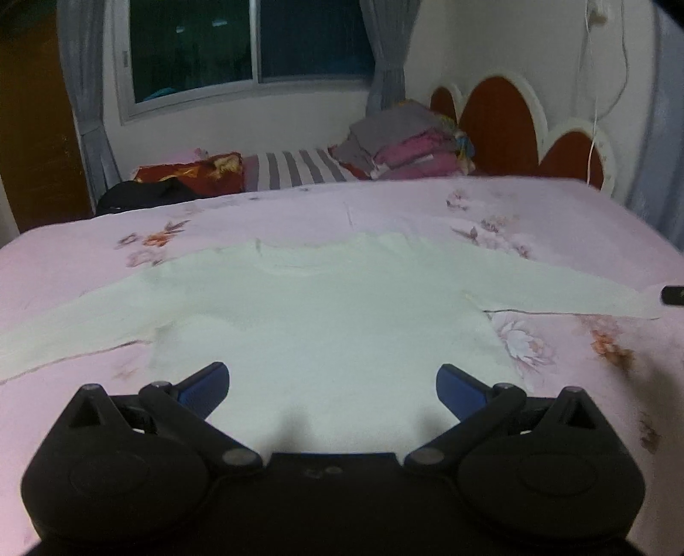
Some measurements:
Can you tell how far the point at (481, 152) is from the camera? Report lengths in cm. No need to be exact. Around 142 centimeters.
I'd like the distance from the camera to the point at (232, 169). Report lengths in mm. Around 1230 millimeters.
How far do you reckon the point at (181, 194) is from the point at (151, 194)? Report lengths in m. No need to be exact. Around 0.13 meters.
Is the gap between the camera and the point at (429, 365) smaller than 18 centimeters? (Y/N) N.
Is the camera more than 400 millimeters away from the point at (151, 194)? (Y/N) Y.
